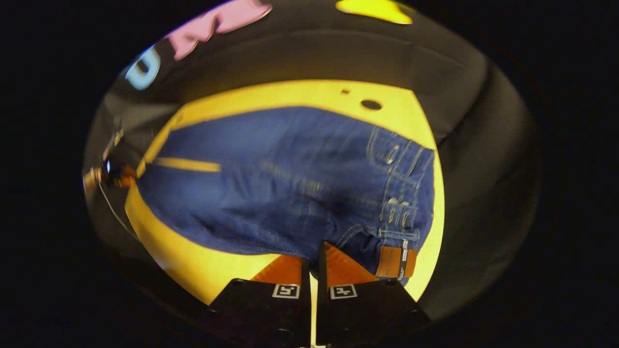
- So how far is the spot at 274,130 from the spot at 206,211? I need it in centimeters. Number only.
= 21.9
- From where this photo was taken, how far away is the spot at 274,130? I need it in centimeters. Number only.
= 29.9
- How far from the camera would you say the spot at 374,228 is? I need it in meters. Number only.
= 0.163
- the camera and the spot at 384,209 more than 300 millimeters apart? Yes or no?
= No
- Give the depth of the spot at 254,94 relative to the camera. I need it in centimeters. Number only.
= 41.1
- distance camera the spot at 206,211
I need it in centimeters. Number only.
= 20.8
